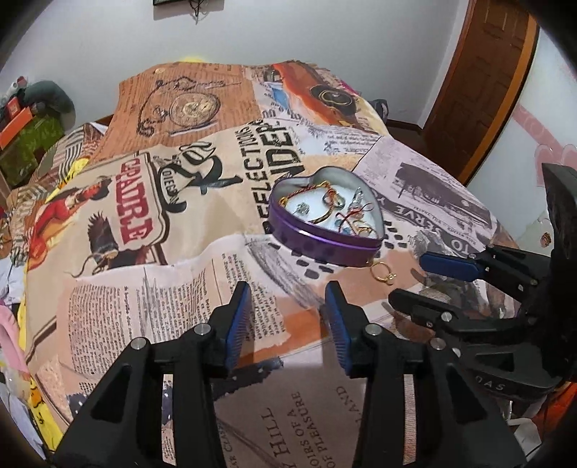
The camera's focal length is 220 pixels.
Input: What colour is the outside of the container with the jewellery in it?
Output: Purple
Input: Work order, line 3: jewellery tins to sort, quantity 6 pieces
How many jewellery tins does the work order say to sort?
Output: The work order says to sort 6 pieces.
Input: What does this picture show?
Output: It shows black robotic gripper fingers near an open container of jewellery on a patterned cloth.
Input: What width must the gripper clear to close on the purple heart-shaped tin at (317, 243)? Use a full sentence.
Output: Edge to edge, the purple heart-shaped tin at (317, 243) spans 0.095 metres.
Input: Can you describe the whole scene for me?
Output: An open purple container holding rings and other small jewellery sits on a bed or similar surface covered with a patterned cloth, with a small piece of jewellery lying next to it. Black gripper fingers reach in from the bottom and the right. Behind are a white wall and a brown door, with assorted items along the left edge.
